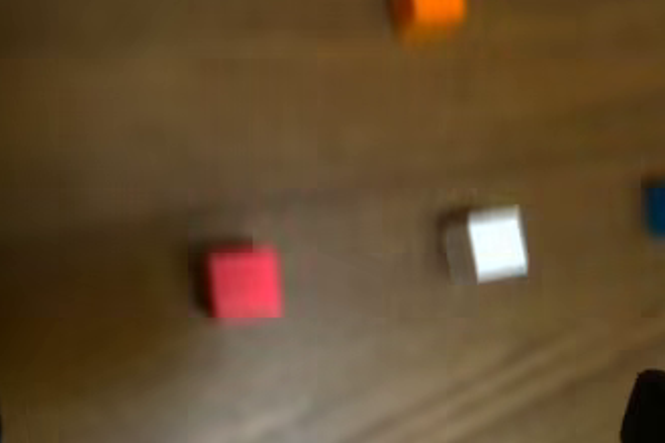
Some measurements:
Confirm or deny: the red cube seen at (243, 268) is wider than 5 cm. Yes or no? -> No.
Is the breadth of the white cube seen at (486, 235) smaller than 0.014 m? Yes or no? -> No.
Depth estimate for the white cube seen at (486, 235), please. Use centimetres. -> About 29.1 cm.
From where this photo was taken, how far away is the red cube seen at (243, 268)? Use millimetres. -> About 261 mm.
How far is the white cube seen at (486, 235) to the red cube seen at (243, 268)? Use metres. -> About 0.109 m.
